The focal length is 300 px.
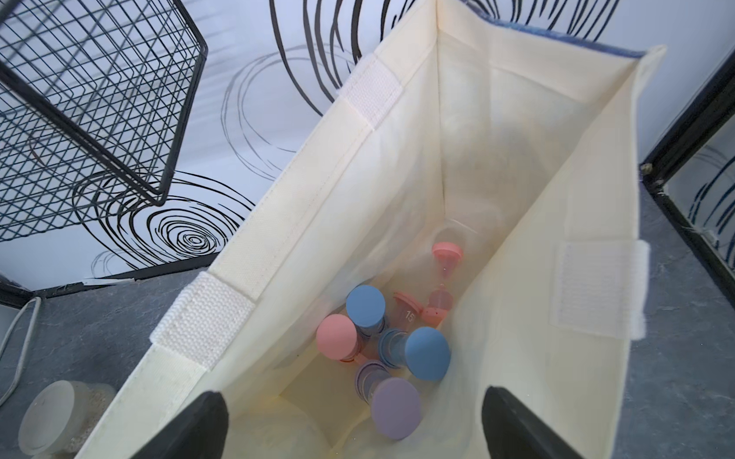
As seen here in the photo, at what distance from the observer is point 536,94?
0.616 feet

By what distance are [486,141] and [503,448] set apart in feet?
0.726

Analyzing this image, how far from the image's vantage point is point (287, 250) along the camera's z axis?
178mm

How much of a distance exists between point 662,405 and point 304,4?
51.9 cm

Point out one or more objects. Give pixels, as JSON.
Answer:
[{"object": "canvas bag", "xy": [534, 200]}]

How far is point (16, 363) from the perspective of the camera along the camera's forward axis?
1.635ft

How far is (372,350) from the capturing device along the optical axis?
36.7 cm

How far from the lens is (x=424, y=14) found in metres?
0.212

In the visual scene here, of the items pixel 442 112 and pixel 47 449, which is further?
pixel 47 449

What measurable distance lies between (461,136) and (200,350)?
9.83 inches

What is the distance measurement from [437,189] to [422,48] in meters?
0.146

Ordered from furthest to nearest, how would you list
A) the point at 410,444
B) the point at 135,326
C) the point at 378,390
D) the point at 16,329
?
the point at 16,329 → the point at 135,326 → the point at 378,390 → the point at 410,444

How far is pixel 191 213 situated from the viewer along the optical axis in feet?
1.585

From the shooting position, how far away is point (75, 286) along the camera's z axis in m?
0.579

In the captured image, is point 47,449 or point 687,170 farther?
point 687,170

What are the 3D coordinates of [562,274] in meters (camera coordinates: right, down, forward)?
(0.094, 0.020, 0.146)

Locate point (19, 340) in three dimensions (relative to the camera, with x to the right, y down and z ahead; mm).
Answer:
(-663, 197, 524)

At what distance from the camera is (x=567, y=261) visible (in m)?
0.146
